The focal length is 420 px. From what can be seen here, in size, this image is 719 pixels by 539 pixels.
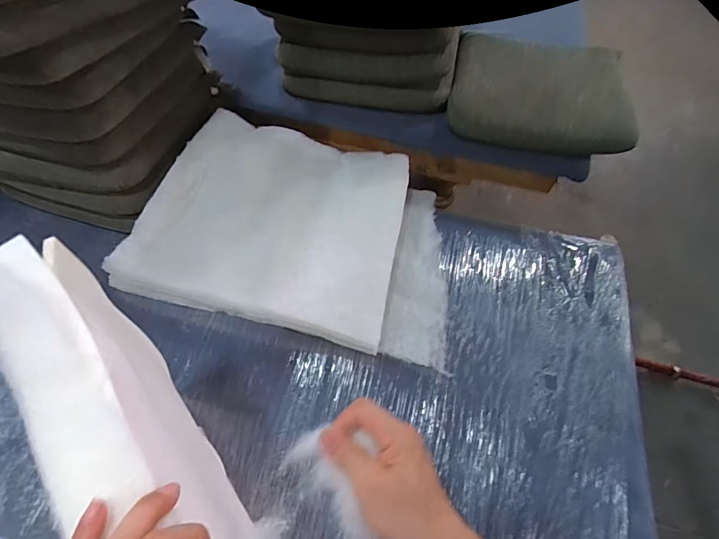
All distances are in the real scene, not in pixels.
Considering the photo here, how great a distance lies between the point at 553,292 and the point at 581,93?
0.51 metres

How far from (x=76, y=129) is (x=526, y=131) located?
92.5 cm

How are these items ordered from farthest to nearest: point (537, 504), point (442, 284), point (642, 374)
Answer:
point (642, 374) → point (442, 284) → point (537, 504)

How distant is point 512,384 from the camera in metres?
0.80

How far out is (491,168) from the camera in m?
1.07

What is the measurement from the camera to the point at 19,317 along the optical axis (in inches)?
13.17

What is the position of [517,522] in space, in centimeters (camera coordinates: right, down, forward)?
(25.0, 40.0, 66.0)

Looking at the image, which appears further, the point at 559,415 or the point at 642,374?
the point at 642,374

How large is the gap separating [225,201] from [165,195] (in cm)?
12.7

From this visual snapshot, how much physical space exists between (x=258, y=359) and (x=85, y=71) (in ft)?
1.95

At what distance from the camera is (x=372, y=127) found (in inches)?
42.40

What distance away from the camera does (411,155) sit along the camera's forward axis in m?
1.09

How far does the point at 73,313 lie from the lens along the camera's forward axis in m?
0.35

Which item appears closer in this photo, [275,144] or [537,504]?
[537,504]

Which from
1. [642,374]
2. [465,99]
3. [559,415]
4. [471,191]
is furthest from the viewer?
[471,191]

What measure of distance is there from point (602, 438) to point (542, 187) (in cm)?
60.0

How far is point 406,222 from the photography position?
1.00 metres

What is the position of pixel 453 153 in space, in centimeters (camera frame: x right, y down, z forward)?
(24.1, -29.7, 106.6)

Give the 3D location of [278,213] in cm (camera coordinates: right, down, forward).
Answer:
(-17.6, -12.2, 90.2)

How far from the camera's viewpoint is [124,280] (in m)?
0.84

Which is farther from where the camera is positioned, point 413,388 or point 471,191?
point 471,191

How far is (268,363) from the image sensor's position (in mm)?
801

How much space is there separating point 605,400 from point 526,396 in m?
0.15
